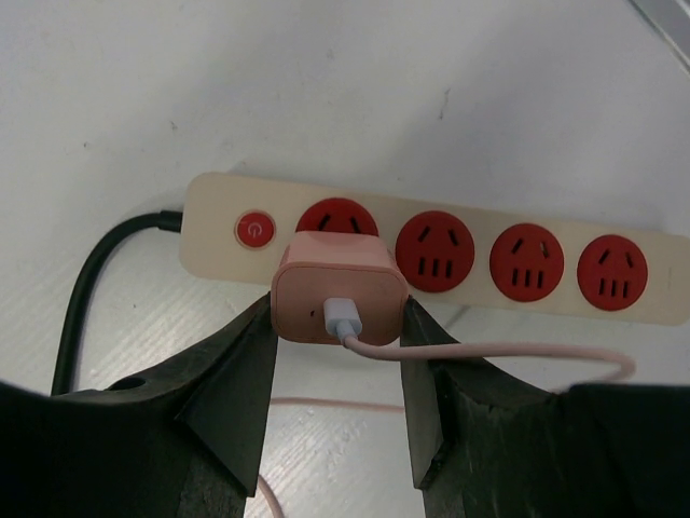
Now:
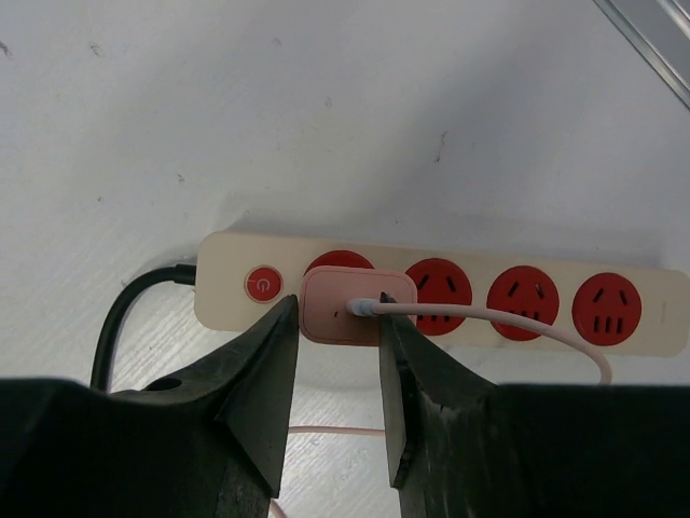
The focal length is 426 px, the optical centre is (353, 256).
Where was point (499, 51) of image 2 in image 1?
[502, 13]
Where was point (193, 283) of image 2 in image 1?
[179, 229]
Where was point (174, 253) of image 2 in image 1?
[160, 201]
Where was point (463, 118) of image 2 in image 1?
[465, 78]
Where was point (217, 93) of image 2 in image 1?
[214, 41]
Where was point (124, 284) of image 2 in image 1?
[104, 232]
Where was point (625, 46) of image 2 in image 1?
[627, 15]
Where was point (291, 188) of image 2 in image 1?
[288, 141]
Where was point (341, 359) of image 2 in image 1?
hidden
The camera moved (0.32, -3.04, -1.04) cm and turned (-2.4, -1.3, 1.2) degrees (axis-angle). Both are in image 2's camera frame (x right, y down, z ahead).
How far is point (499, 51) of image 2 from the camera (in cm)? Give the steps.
In image 1: (502, 13)
Lens distortion: small
With the camera's turn undone = (502, 13) rotated by (2.4, 1.3, -1.2) degrees = (511, -17)
Parallax in y = -17 − 51 = -68 px
Pixels from centre = -17 − 256 = -273 px
Depth = (focal length × move down − pixels from centre × move ahead) / parallax = (426 × (-3.04) − (-273) × (-1.04)) / (-68) = (-1295.04 − 283.92) / (-68) = -1578.96 / (-68) = 23.2 cm
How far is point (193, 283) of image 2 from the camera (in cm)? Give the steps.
In image 1: (179, 229)
Lens distortion: small
With the camera's turn undone = (179, 229) rotated by (2.4, 1.3, -1.2) degrees = (189, 215)
Parallax in y = 215 − 283 = -68 px
Pixels from centre = 215 − 256 = -41 px
Depth = (focal length × move down − pixels from centre × move ahead) / parallax = (426 × (-3.04) − (-41) × (-1.04)) / (-68) = (-1295.04 − 42.64) / (-68) = -1337.68 / (-68) = 19.7 cm
